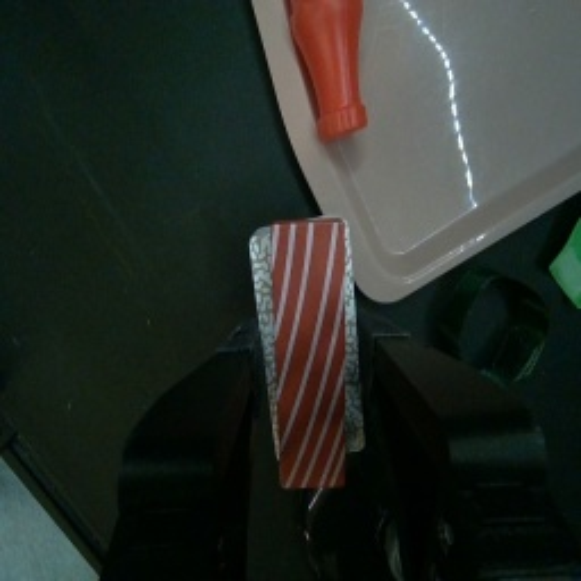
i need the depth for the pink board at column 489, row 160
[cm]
approximately 20.8 cm

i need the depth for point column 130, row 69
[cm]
approximately 18.5 cm

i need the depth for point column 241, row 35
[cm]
approximately 18.4 cm

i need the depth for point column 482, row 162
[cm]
approximately 20.9 cm

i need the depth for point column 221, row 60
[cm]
approximately 18.6 cm

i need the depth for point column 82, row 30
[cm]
approximately 18.2 cm

